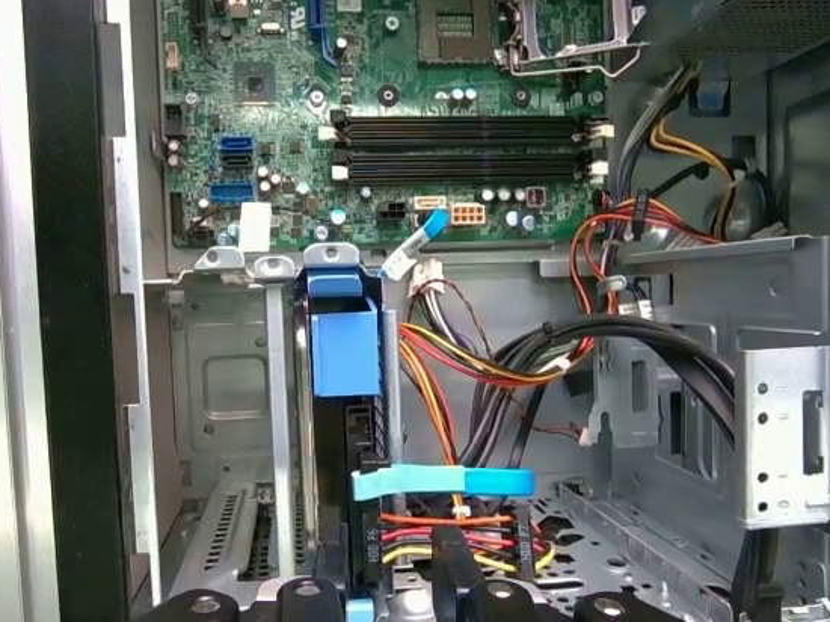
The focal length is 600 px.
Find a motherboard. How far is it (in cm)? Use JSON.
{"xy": [341, 92], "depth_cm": 32.4}
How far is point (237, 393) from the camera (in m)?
0.339
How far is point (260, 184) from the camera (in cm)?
31.9
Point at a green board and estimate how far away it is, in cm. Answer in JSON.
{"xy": [210, 83], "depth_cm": 31.7}
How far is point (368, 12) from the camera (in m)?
0.324
